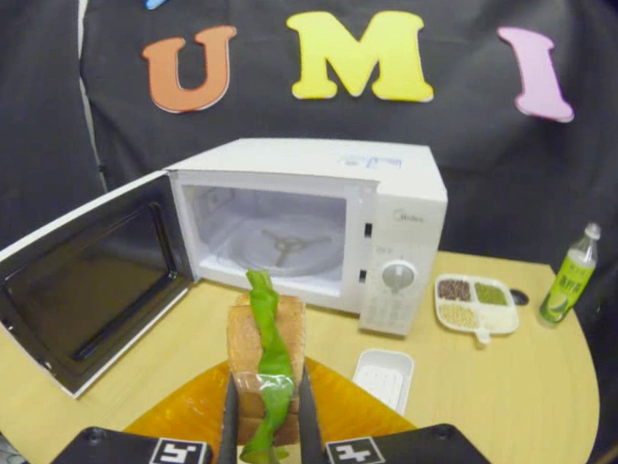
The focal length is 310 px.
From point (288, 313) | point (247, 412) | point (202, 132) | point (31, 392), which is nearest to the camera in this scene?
point (247, 412)

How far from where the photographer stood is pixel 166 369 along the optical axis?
0.362 m

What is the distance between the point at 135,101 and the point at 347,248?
0.777 metres

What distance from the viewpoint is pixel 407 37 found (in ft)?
1.896

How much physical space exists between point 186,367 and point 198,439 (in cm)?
36.6

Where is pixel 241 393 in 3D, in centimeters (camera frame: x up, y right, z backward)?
(-7.6, -2.5, -10.6)

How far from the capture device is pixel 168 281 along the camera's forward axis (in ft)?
1.609

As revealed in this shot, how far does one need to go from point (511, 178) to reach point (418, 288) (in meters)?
0.526

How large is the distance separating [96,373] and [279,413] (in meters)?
0.399

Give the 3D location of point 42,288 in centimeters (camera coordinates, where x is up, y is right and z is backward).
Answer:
(-7.7, -32.1, -25.6)

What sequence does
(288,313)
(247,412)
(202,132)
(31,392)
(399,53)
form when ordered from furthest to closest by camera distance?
(202,132), (399,53), (31,392), (288,313), (247,412)

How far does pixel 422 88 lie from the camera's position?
2.071 ft

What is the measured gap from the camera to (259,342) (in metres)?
0.122

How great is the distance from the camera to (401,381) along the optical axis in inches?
13.27

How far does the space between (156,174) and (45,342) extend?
1.123 ft

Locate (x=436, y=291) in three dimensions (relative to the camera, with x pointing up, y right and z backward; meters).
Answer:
(-0.124, 0.250, -0.536)

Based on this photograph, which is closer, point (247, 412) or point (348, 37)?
point (247, 412)

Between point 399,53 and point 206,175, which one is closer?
point 206,175

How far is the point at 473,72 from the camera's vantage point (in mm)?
563

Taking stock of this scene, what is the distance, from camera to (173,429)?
0.231 feet

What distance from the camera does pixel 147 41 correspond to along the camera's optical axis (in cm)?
60.9

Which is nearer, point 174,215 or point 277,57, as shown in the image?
point 174,215

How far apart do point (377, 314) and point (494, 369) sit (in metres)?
0.226
